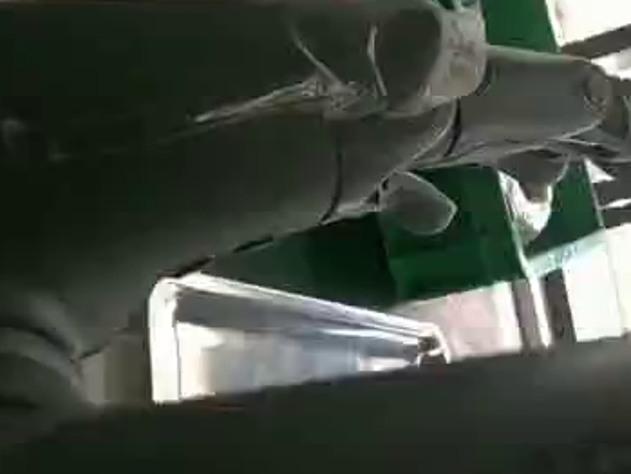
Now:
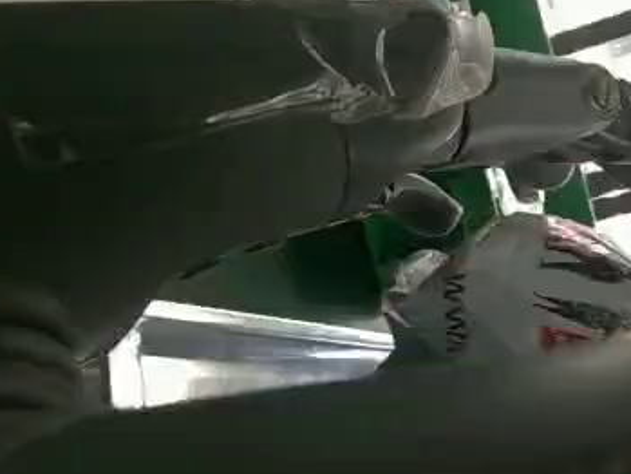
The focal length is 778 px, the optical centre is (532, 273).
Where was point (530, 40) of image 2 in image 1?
[540, 47]
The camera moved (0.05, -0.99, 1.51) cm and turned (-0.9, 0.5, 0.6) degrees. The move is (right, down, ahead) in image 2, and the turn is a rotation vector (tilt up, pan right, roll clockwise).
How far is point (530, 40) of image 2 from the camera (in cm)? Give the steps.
Match in image 1: (540, 47)
Lens distortion: small
Corrected for the turn = (540, 47) rotated by (0.9, -0.5, -0.6) degrees = (531, 34)
Disparity in y = 34 - 40 = -6 px, too small to triangulate
Depth ≈ 69.2 cm
